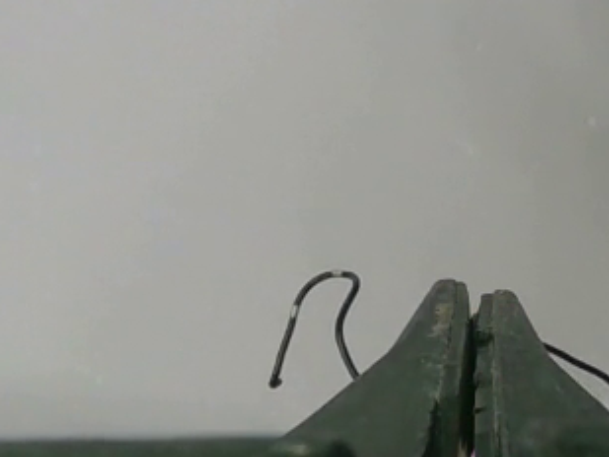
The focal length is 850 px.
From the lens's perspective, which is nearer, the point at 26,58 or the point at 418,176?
the point at 26,58

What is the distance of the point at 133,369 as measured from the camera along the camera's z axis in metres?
0.621

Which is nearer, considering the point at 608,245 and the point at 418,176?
the point at 418,176

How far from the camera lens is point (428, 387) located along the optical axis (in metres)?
0.096

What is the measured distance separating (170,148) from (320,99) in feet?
0.312

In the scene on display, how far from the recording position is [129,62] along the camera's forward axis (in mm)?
515

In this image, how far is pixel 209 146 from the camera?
0.546 m

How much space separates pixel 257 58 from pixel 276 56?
0.012 m

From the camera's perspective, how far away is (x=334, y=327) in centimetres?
62.5

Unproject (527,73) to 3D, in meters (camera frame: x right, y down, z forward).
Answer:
(0.147, -0.102, 0.544)

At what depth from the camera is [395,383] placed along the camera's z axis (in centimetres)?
9.8

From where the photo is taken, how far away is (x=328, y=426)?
8.8cm

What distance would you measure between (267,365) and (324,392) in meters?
0.052

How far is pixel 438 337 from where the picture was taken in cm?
11.4

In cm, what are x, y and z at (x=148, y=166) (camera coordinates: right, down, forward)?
(-9.1, -3.8, 54.9)

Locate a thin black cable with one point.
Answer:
[339,324]

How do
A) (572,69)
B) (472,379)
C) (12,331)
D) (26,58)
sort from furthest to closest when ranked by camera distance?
(12,331) > (572,69) > (26,58) > (472,379)

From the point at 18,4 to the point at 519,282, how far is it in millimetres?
375
